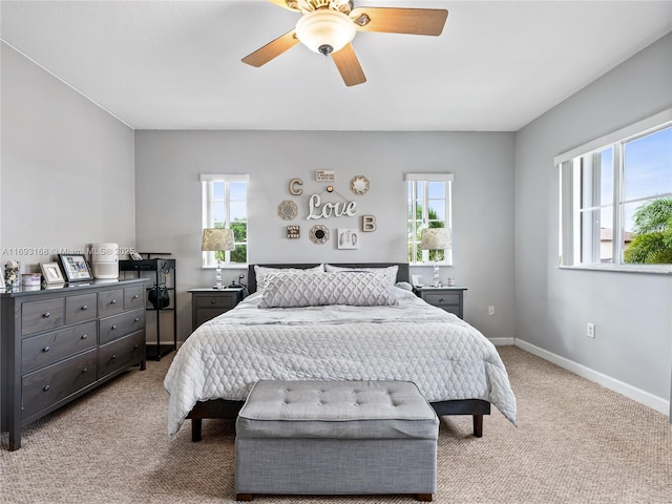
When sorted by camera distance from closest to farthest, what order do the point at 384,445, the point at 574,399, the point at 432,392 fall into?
the point at 384,445 → the point at 432,392 → the point at 574,399

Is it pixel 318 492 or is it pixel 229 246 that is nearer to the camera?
pixel 318 492

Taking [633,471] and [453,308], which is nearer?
[633,471]

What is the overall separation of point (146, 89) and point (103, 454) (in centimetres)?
287

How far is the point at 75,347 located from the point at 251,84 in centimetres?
246

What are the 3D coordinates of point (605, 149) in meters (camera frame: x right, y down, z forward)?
(2.28, -0.87, 3.23)

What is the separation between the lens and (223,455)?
2109mm

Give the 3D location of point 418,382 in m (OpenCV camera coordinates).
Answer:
(0.47, 0.74, 2.16)

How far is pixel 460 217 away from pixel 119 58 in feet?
12.1

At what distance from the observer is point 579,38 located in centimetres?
259

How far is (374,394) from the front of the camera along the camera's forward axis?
188 centimetres

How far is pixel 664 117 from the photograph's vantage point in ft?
8.47

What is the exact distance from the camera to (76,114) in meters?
3.41

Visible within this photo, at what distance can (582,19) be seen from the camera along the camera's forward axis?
239 centimetres

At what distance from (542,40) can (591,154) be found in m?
1.34

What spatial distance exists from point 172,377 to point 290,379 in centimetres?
67

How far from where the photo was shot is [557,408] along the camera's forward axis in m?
2.71

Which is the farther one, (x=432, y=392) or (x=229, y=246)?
(x=229, y=246)

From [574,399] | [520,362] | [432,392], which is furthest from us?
[520,362]

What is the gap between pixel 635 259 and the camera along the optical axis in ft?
9.71

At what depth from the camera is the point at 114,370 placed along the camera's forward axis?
3.21 metres

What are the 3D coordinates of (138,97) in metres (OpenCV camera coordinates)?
(-1.83, -1.43, 3.53)

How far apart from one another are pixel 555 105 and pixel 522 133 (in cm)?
68
